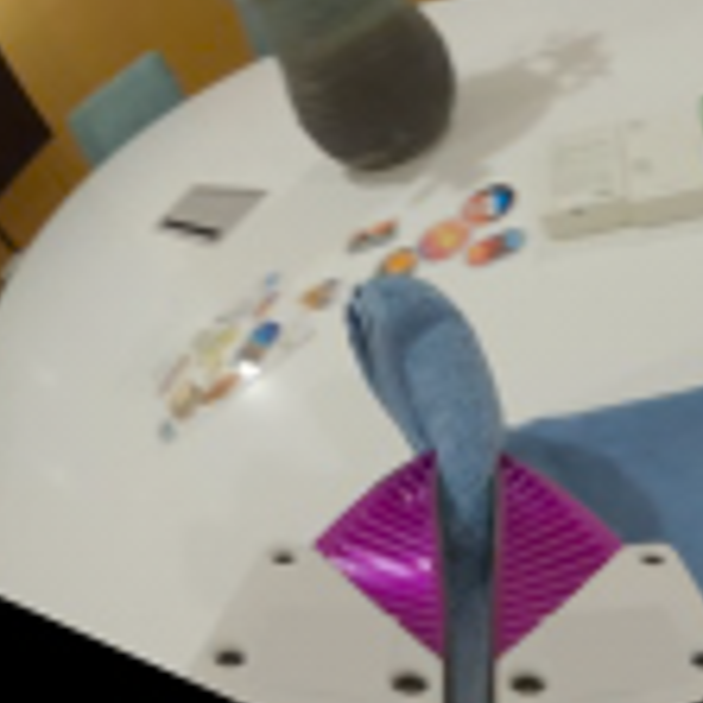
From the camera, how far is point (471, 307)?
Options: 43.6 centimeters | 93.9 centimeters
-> 43.6 centimeters
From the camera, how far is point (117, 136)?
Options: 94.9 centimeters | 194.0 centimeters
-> 194.0 centimeters
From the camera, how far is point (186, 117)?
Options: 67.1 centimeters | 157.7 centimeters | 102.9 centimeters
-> 157.7 centimeters
